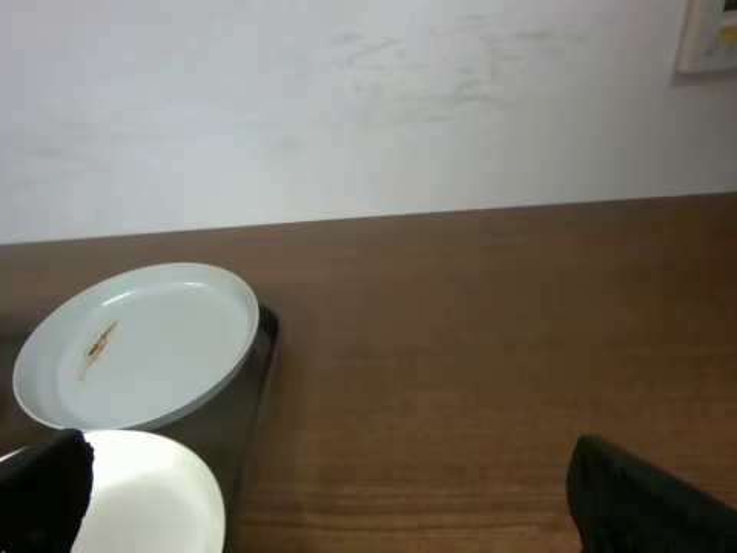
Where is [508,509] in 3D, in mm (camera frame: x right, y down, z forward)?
(75, 125, 273)

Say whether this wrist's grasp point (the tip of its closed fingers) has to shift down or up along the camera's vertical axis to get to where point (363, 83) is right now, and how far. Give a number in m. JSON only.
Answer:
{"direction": "up", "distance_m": 0.248}

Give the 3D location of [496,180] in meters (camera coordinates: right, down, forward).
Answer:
(0.152, -0.115, 0.612)

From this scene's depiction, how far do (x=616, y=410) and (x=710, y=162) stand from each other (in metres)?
0.43

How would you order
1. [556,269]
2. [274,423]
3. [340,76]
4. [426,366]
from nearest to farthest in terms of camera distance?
[274,423] → [426,366] → [556,269] → [340,76]

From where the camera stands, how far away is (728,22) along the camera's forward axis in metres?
0.52

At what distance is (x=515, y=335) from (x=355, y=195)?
0.950 feet

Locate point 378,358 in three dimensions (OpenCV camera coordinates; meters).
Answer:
(0.007, 0.063, 0.387)

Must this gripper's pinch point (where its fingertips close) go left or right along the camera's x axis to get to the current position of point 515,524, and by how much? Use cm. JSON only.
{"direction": "right", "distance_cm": 8.4}

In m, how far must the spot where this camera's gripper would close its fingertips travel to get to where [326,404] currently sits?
0.26

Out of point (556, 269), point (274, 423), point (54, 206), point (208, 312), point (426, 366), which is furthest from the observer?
point (54, 206)

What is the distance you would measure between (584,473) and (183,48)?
0.57m

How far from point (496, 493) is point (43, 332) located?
1.192 feet

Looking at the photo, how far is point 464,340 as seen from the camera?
0.40m

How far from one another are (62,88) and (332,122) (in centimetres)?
31.4

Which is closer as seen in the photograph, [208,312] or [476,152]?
[208,312]

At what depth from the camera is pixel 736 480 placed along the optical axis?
11.16 inches

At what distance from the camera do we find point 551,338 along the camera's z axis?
39.8 centimetres

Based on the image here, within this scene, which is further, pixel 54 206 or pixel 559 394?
pixel 54 206

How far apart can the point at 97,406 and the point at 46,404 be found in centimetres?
3.5

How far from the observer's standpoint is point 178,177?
598 mm

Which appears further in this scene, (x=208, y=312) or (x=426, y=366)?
(x=208, y=312)

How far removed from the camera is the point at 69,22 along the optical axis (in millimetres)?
510

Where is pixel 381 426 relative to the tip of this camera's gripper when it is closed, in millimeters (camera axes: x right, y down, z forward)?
(16, 63, 232)

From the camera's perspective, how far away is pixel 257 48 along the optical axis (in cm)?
53.1

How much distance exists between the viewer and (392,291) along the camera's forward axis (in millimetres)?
472

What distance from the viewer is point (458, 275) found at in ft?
1.61
